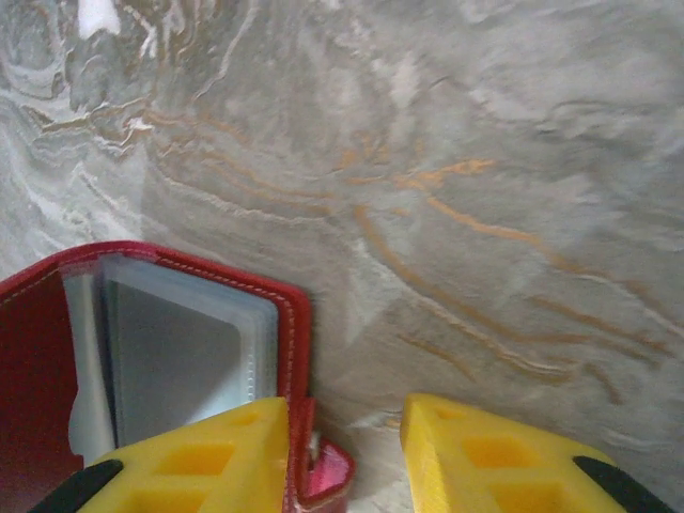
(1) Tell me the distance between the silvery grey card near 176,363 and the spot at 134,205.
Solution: 5.3 cm
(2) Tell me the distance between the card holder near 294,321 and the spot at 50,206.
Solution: 12.4 cm
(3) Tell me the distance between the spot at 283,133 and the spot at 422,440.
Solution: 7.2 cm
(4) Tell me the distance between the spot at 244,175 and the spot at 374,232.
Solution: 3.9 cm
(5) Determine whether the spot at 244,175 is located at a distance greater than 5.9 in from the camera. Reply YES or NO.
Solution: NO
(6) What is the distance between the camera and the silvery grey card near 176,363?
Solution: 11.7 cm
